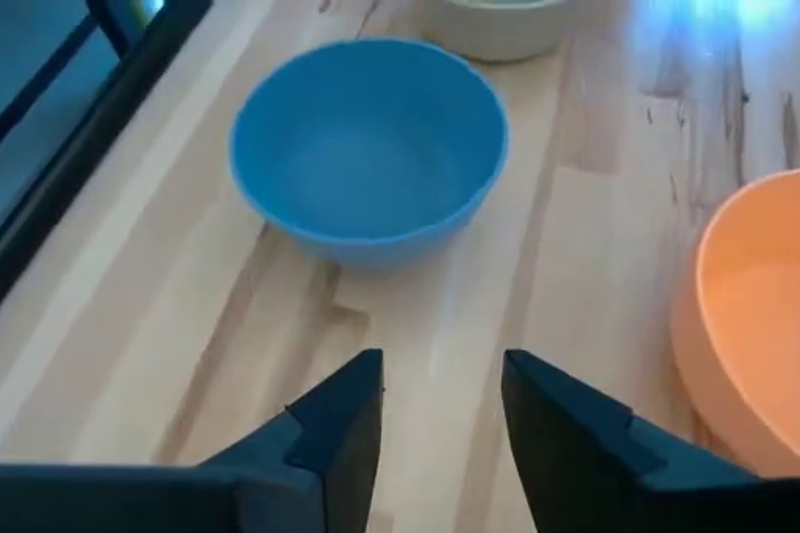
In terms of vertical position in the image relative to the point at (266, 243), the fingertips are further down.
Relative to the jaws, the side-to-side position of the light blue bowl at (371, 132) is 3.0cm to the left.
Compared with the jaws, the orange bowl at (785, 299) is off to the right.
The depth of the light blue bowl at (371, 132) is 34.7cm.
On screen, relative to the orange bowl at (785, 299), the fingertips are lower.
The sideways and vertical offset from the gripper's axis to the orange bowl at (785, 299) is 21.0cm to the right and 4.9cm down.
